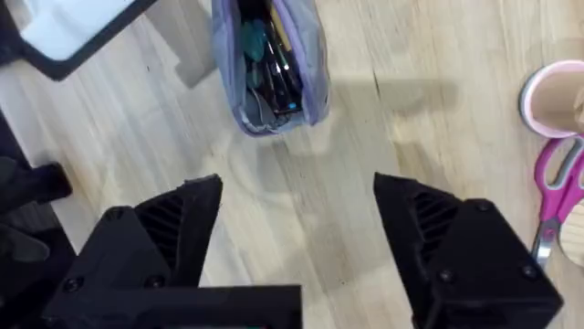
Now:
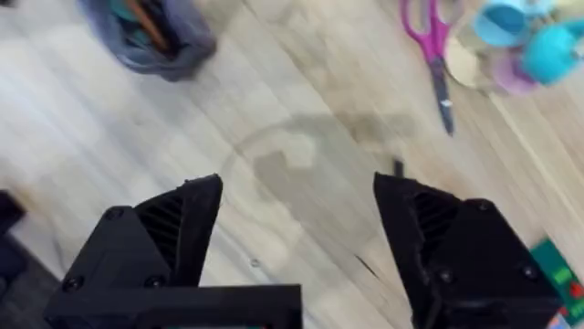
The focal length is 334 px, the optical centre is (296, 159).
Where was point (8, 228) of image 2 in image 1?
[50, 200]
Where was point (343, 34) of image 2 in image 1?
[466, 155]
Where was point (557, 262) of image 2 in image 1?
out of view
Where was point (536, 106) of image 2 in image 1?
out of view
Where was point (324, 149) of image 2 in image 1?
[389, 256]
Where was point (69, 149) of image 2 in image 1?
[135, 152]
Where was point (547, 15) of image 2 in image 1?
out of view
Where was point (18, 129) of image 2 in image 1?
[93, 112]
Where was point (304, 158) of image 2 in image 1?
[364, 256]
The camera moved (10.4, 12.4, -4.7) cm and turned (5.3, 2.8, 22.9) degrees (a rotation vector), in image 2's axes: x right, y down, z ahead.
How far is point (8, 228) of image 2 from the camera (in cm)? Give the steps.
Same point in image 1: (50, 200)
Lens distortion: small
With the camera's turn undone = (50, 200) rotated by (-5.3, -2.8, -22.9) degrees = (61, 336)
Parallax in y = 336 − 228 = 108 px
Pixels from centre = 336 − 159 = 177 px
Depth = (focal length × move down − pixels from centre × move ahead) ÷ parallax = (334 × 12.4 − 177 × (-4.7)) ÷ 108 = (4141.6 − (-831.9)) ÷ 108 = 4973.5 ÷ 108 = 46.1 cm
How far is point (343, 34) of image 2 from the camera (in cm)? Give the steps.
Same point in image 1: (466, 155)
Lens distortion: small
With the camera's turn undone = (466, 155) rotated by (-5.3, -2.8, -22.9) degrees = (437, 124)
Parallax in x = 437 − 343 = 94 px
Pixels from centre = 437 − 296 = 141 px
Depth = (focal length × move right − pixels from centre × move ahead) ÷ parallax = (334 × 10.4 − 141 × (-4.7)) ÷ 94 = (3473.6 − (-662.7)) ÷ 94 = 4136.3 ÷ 94 = 44.0 cm
